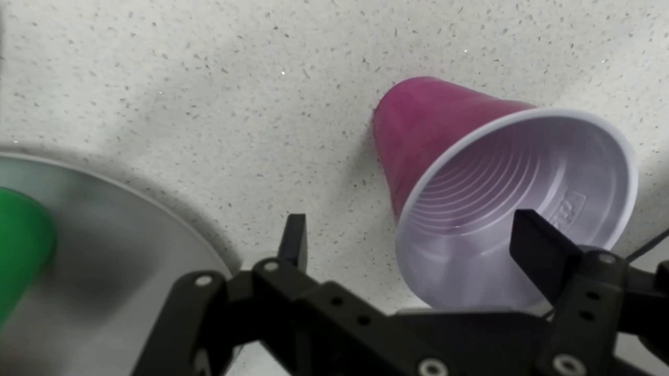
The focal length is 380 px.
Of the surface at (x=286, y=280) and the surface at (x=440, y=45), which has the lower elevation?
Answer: the surface at (x=440, y=45)
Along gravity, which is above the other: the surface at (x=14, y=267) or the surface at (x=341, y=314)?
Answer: the surface at (x=341, y=314)
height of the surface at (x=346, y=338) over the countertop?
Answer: 170 mm
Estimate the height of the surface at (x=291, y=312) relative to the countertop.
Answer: 155 mm
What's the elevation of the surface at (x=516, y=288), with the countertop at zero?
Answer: 110 mm
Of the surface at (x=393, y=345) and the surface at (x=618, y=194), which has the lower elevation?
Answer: the surface at (x=618, y=194)
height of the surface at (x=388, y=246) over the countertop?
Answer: 0 mm
